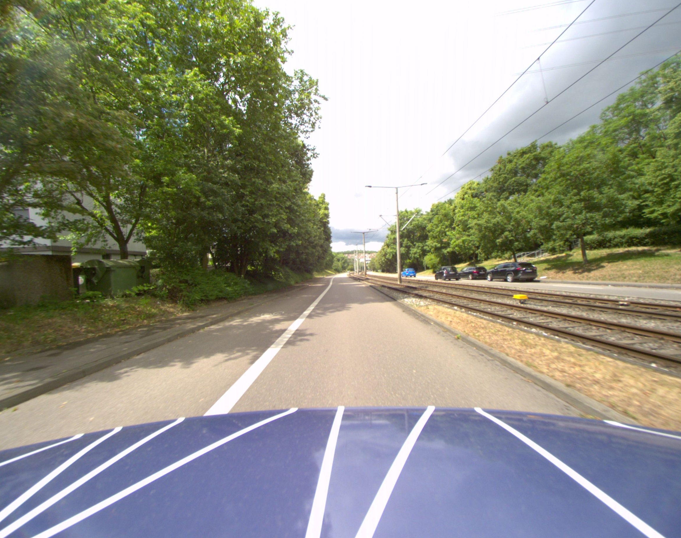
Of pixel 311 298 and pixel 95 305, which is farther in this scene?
pixel 311 298

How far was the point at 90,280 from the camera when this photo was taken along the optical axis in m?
8.65

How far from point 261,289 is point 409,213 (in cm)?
4741

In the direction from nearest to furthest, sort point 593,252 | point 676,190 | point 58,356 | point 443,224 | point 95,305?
point 58,356
point 95,305
point 676,190
point 593,252
point 443,224

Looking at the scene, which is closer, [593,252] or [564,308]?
[564,308]

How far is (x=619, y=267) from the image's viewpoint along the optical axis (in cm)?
1838

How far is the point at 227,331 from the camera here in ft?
26.0

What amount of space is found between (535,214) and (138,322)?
27.6 metres

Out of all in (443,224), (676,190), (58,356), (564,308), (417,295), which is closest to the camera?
(58,356)

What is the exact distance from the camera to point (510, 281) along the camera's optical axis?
21713 millimetres

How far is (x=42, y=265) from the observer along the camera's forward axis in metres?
6.90

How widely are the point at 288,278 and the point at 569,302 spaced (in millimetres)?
25646

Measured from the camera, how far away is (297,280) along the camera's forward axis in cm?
3404

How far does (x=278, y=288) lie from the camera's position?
77.5ft

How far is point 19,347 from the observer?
5.34 m

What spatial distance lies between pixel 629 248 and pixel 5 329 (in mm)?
37501

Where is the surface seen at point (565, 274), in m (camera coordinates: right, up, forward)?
(18.19, -0.46, 21.53)

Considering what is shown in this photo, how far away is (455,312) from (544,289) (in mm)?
10175

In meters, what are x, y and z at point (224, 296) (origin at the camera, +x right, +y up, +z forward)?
(-5.81, -1.36, 13.29)

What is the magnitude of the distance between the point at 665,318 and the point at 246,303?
14.9 meters

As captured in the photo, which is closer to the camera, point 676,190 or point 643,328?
point 643,328

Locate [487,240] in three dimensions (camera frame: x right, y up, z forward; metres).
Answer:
(16.00, 3.02, 29.00)

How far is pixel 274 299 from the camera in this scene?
15.6 m
